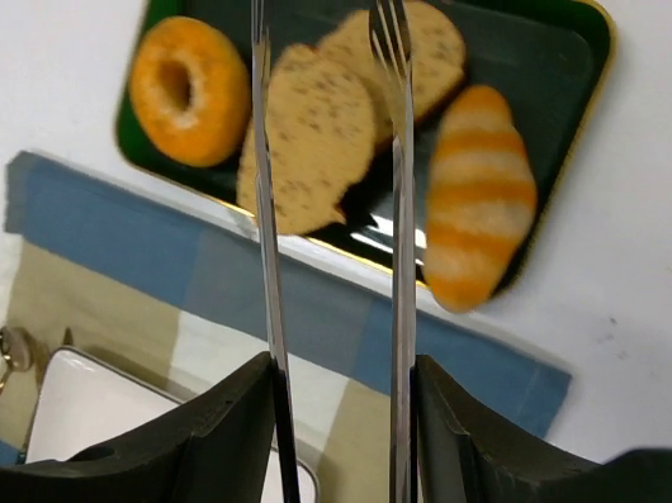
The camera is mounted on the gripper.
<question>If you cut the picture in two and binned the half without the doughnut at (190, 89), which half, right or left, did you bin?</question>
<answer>right</answer>
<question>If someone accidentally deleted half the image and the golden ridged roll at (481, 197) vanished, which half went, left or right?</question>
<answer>right</answer>
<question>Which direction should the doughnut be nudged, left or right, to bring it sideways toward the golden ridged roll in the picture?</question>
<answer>right</answer>
